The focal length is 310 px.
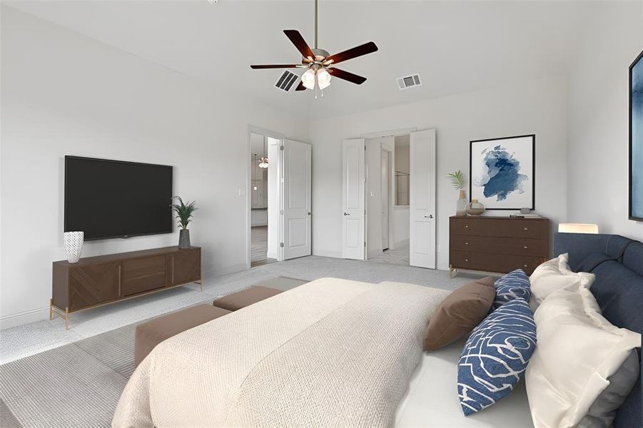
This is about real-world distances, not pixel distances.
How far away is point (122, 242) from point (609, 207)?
500cm

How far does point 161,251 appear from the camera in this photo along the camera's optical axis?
12.7 ft

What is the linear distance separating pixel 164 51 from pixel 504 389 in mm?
4818

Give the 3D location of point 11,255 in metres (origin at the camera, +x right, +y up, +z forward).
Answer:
(-2.97, -0.40, 3.00)

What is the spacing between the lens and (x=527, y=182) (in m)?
4.75

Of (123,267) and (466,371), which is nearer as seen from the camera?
(466,371)

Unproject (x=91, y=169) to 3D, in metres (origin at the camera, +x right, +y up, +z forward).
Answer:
(-2.57, 0.50, 3.50)

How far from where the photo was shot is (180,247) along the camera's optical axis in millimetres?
4117

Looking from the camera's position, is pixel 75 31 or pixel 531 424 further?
pixel 75 31

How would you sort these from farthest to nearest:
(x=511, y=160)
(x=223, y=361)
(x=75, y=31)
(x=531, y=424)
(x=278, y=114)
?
(x=278, y=114), (x=511, y=160), (x=75, y=31), (x=223, y=361), (x=531, y=424)

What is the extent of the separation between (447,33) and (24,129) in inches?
194

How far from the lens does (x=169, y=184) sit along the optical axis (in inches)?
170

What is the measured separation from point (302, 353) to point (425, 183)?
4921 mm

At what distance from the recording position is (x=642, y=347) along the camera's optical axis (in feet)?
2.32

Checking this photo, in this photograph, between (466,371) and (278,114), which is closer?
(466,371)

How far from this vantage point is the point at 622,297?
112 centimetres

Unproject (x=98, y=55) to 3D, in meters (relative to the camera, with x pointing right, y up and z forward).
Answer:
(-2.57, 1.83, 3.61)

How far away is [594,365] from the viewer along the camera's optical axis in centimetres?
77

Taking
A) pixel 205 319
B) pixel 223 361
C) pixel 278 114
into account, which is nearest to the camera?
pixel 223 361

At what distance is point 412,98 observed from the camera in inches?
222

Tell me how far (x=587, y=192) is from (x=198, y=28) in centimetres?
487

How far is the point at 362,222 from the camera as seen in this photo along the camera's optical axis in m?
6.39

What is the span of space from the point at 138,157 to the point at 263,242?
5.15 meters
